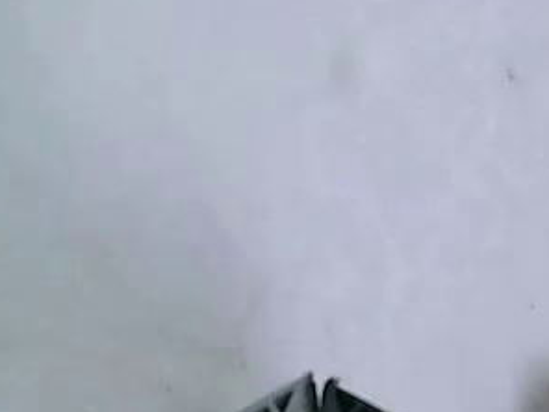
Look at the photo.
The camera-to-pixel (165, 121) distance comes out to 6in.
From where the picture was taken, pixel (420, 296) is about 5in away.
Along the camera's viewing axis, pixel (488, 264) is 5in out.
